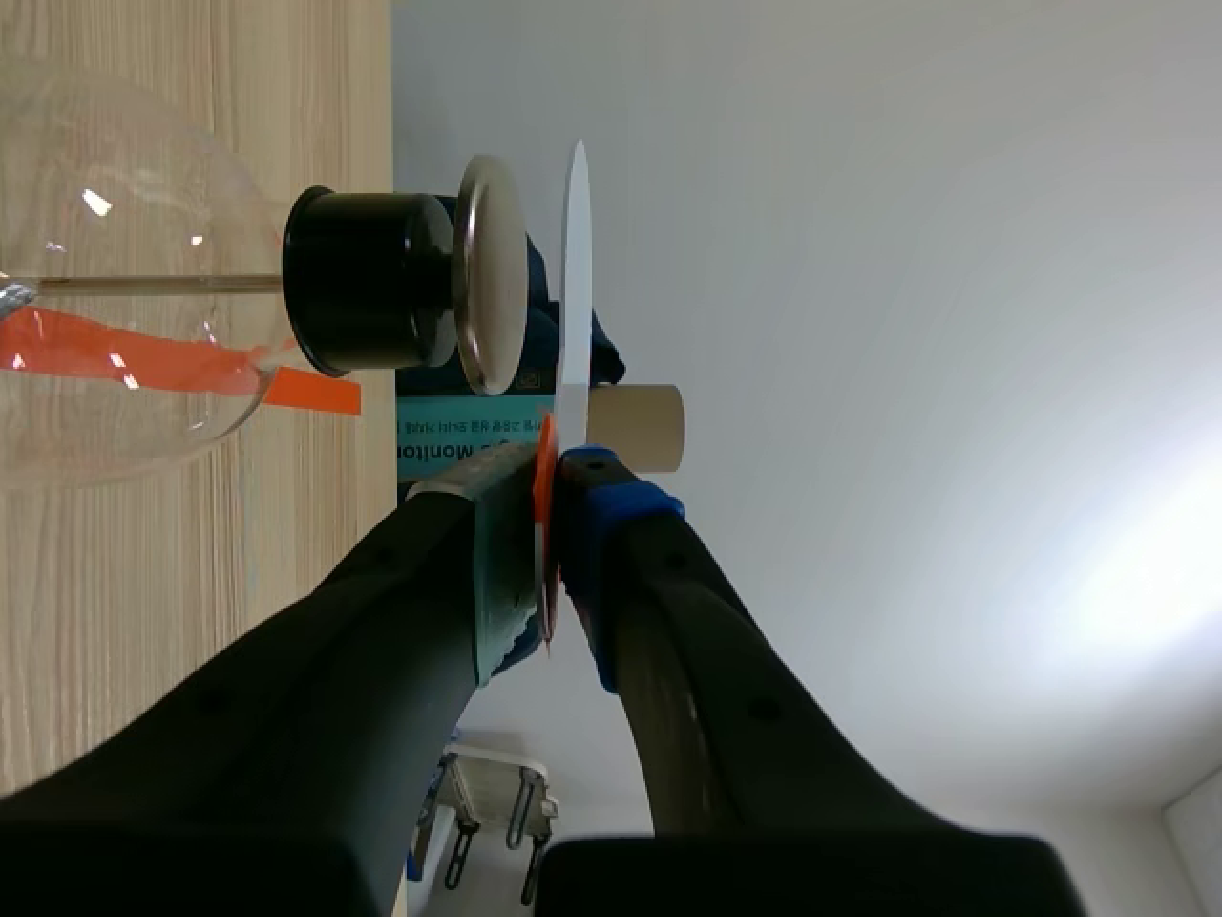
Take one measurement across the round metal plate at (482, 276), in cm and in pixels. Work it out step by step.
True size ≈ 4.7 cm
Edge pixels: (490, 157), (490, 394)
Size in the image = 394 − 157 = 237 px
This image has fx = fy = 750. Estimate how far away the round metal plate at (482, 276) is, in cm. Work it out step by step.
Depth = focal length × true size ÷ size in the image = 750 × 4.7 ÷ 237 = 14.9 cm
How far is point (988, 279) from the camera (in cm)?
106.6
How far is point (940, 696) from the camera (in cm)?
184.1
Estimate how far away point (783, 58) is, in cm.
90.4
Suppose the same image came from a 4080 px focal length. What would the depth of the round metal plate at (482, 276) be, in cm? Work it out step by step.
Depth = focal length × true size ÷ size in the image = 4080 × 4.7 ÷ 237 = 80.9 cm
